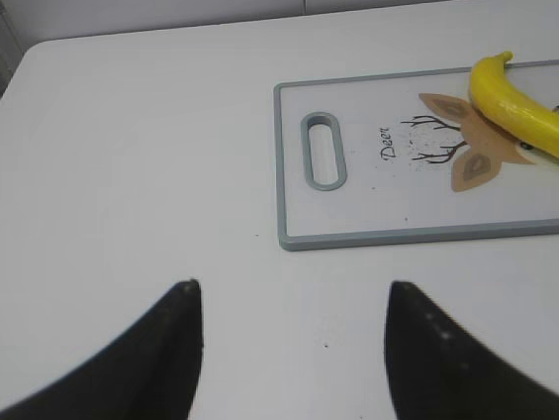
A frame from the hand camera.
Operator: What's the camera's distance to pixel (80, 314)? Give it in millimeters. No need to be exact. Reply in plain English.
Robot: Depth: 395 millimetres.
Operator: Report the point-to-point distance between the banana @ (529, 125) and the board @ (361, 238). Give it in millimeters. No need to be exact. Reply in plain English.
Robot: roughly 190 millimetres
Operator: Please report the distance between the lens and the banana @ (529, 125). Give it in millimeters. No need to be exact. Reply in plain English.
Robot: That's 441 millimetres.
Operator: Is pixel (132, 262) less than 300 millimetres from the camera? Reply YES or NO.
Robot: NO
